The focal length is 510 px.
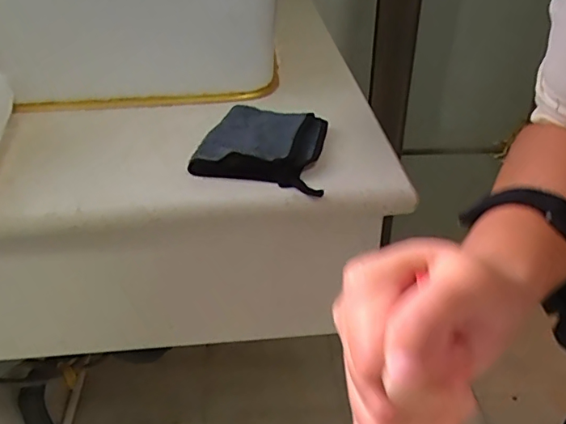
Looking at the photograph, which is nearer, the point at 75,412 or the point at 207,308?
the point at 207,308

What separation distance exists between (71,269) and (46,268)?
0.02 m

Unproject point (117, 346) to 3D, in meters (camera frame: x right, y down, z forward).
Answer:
(-0.175, 0.142, 0.538)

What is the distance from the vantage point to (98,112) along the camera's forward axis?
1.859 feet

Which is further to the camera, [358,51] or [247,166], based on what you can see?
[358,51]

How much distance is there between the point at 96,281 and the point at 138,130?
15.8 cm

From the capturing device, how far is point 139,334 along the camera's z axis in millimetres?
530

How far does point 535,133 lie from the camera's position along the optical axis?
0.35m

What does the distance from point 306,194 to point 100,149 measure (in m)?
0.22

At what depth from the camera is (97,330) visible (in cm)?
52.7

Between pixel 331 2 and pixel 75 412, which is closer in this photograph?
pixel 75 412

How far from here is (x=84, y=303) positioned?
0.51m

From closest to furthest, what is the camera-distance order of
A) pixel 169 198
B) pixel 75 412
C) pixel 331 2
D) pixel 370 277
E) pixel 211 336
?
1. pixel 370 277
2. pixel 169 198
3. pixel 211 336
4. pixel 75 412
5. pixel 331 2

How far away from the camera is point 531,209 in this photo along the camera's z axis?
277 millimetres

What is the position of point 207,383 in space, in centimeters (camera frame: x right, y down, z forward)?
(-16.9, 38.4, 113.7)

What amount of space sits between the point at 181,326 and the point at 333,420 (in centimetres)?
71.8

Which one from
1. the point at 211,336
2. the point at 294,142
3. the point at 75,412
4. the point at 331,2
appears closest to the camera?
the point at 294,142

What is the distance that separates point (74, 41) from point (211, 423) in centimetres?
85.1

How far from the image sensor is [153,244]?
0.45 m

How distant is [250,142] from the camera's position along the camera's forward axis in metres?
0.48

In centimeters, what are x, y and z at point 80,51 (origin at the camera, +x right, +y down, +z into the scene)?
(-20.7, -16.4, 51.8)

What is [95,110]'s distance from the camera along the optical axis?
0.57m

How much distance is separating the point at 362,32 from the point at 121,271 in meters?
0.95
